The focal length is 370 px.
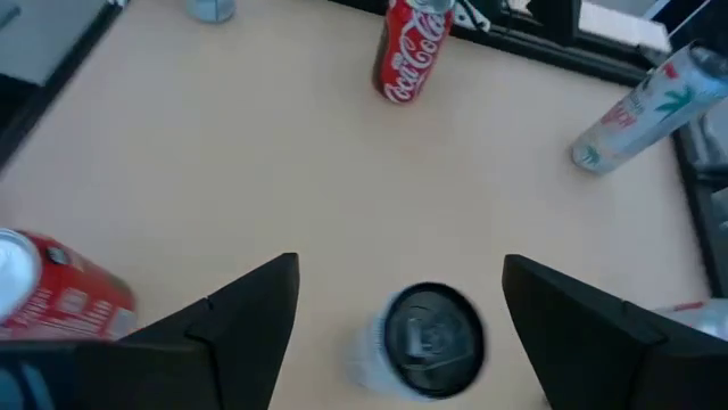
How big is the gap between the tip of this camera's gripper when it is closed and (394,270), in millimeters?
247

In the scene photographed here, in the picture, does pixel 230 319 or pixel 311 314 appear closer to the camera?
pixel 230 319

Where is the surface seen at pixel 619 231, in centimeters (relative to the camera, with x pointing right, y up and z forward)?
(29.2, -2.9, 42.2)

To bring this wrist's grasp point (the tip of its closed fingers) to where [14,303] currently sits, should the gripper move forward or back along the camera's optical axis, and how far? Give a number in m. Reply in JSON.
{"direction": "forward", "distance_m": 0.068}

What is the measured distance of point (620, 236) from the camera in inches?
16.53

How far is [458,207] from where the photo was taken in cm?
39.4

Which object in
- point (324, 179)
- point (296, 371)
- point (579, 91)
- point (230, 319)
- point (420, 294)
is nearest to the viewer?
point (230, 319)

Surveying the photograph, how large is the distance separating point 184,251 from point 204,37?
0.263 metres

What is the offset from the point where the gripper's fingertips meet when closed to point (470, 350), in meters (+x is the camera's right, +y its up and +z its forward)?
(0.038, -0.050, 0.065)

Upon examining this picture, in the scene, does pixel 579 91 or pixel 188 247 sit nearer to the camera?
pixel 188 247

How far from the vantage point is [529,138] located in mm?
457

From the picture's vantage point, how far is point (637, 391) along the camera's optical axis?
60 mm

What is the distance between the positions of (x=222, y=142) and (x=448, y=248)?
0.254 metres

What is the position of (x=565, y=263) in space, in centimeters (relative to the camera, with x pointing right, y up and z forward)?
(21.2, -6.1, 39.1)

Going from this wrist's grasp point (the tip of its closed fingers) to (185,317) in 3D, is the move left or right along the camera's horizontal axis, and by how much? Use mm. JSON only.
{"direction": "left", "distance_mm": 43}

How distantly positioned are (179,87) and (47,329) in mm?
278

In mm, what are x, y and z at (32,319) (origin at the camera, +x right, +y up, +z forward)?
(-171, -58, 186)

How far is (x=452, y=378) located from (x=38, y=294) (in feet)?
0.691

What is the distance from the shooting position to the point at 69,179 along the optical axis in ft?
1.082

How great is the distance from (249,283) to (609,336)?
72mm

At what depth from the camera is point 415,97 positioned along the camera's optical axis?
0.433m

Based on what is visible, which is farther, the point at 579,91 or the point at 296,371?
the point at 579,91

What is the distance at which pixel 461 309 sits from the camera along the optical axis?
0.607 feet

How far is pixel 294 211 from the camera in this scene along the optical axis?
35.8cm

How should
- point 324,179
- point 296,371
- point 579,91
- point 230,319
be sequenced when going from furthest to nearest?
point 579,91, point 324,179, point 296,371, point 230,319

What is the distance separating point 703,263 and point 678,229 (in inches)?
1.75

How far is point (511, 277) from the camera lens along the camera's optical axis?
0.330 feet
